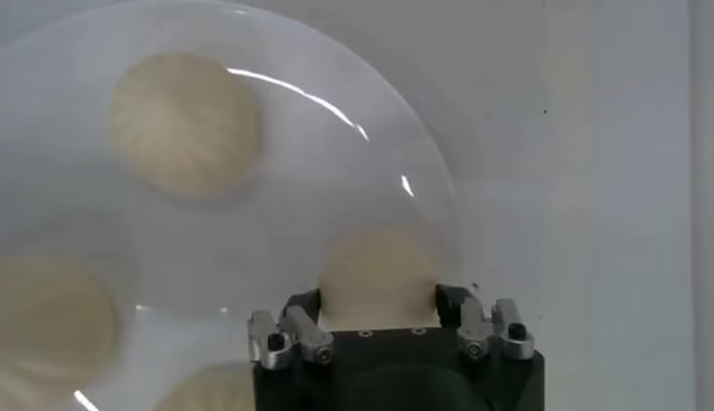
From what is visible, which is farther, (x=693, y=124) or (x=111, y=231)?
(x=693, y=124)

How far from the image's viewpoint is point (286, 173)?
9.39 inches

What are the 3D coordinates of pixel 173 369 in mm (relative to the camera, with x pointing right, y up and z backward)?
(-112, -94, -218)

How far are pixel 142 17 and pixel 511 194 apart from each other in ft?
0.891

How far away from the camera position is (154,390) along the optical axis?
0.705 ft

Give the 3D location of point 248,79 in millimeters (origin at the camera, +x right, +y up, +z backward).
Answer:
(-70, 83, -228)

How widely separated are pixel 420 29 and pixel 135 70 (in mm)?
196

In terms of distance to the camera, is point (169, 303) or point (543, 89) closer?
point (169, 303)

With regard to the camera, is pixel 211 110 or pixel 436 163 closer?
pixel 211 110

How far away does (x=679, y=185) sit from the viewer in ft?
1.061

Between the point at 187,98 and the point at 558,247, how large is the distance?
0.932ft

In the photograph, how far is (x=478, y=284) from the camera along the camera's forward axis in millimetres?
272

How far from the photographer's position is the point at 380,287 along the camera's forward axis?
0.227 metres

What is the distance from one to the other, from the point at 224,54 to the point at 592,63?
0.299 meters

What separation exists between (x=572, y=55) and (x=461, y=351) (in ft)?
0.931

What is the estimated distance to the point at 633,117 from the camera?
0.318 meters

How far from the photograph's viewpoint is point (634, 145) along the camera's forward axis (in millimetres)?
316

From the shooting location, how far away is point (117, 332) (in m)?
0.210

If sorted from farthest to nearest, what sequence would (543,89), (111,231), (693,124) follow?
(693,124)
(543,89)
(111,231)

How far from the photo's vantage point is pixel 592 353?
0.951ft

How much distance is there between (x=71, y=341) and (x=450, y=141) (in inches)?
10.42

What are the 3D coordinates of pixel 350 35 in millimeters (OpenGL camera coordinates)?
(-7, 128, -265)

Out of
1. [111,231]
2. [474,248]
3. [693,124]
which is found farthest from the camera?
[693,124]
